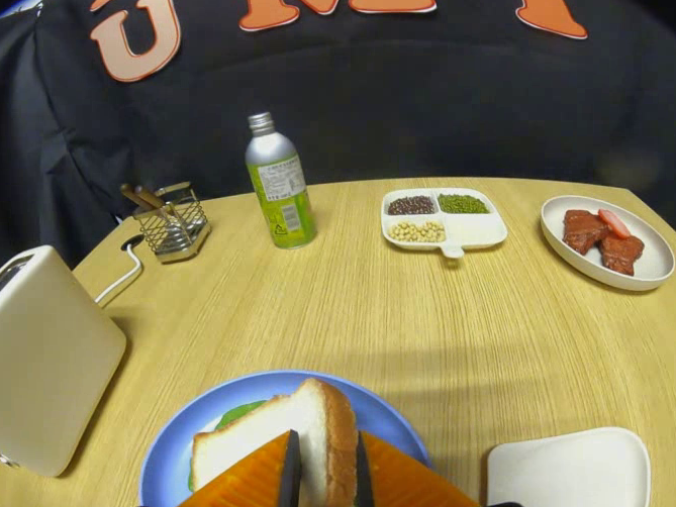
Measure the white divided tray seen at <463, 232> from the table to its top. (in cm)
About 2.0 centimeters
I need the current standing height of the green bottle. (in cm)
About 19.4 centimeters
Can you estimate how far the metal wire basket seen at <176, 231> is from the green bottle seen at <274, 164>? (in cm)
About 20.8 centimeters
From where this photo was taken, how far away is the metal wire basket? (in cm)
About 45.9 centimeters
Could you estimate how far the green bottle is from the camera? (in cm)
About 35.3 centimeters
